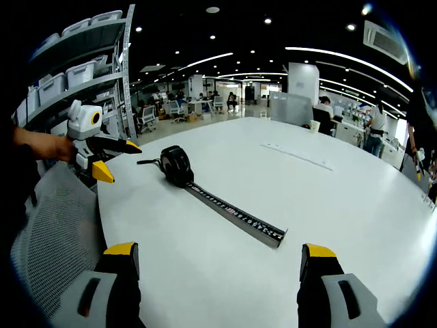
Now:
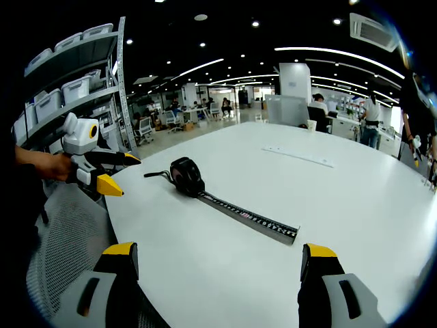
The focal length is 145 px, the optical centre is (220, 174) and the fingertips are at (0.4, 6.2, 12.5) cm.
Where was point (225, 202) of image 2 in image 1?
[212, 195]
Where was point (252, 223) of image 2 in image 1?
[237, 220]
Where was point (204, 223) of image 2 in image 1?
[188, 215]
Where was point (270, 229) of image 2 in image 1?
[255, 229]
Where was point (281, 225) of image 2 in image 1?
[268, 226]
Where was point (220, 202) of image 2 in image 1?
[207, 195]
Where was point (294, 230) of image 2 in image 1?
[281, 232]
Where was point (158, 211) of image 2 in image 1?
[145, 199]
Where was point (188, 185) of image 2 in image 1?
[176, 174]
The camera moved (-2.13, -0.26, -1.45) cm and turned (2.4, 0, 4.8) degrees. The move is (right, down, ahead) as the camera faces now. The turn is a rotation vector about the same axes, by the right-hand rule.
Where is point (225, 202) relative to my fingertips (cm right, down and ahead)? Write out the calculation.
In image 1: (212, 195)
Lens distortion: small
Corrected for the turn = (212, 195) rotated by (-2.4, 0, -4.8) degrees = (214, 202)
Shift in x = 214 - 225 = -11 px
Pixels from centre = 214 - 220 = -6 px
Depth = (focal length * move right - pixels from centre * move ahead) / shift = (145 * (-2.13) - (-6) * (-1.45)) / (-11) = (-308.85 - 8.7) / (-11) = -317.55 / (-11) = 28.9 cm
Right of the camera = (x - centre x) * depth / focal length = (225 - 220) * 28.9 / 145 = 1.0 cm
Down from the camera = (y - centre y) * depth / focal length = (202 - 174) * 28.9 / 145 = 5.6 cm
From the fingertips = (right, down, depth) - fingertips = (1.0, 5.6, 28.9) - (0.4, 6.2, 12.5) = (0.6, -0.6, 16.4) cm
Between the fingers? no
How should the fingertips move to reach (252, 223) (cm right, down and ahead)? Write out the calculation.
In image 1: (237, 220)
Lens distortion: too large to triangulate
Depth by eye ~ 23.9 cm
Right of the camera ~ 5.6 cm
Down from the camera ~ 8.5 cm
From the fingertips = (right, down, depth) - fingertips = (5.6, 8.5, 23.9) - (0.4, 6.2, 12.5) = (5.2, 2.3, 11.4) cm
Between the fingers? no
